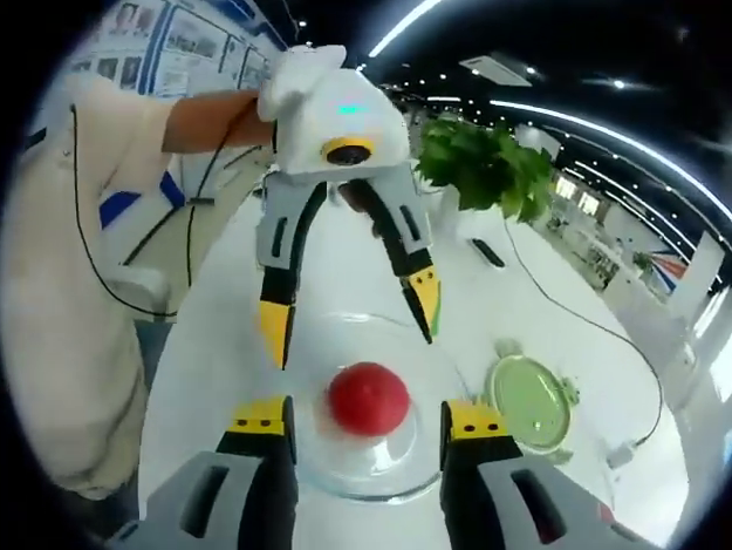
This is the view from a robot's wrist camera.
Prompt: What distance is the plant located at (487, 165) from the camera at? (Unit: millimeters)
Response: It's 432 mm away.

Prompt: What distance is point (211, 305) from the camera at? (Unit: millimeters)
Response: It's 272 mm away.

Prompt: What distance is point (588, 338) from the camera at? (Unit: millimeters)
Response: It's 406 mm away.

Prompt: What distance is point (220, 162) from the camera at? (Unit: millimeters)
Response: It's 2114 mm away.

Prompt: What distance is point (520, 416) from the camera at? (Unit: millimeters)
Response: It's 231 mm away.

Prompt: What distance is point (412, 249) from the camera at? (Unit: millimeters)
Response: It's 170 mm away.

